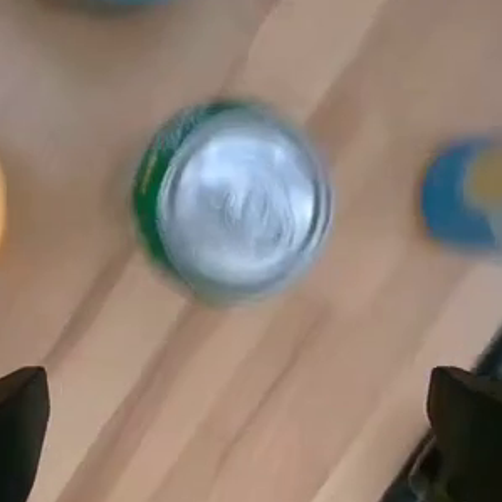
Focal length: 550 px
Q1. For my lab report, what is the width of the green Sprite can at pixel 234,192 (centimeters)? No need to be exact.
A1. 6 centimeters

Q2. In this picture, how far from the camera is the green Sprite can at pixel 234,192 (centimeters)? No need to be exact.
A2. 16 centimeters

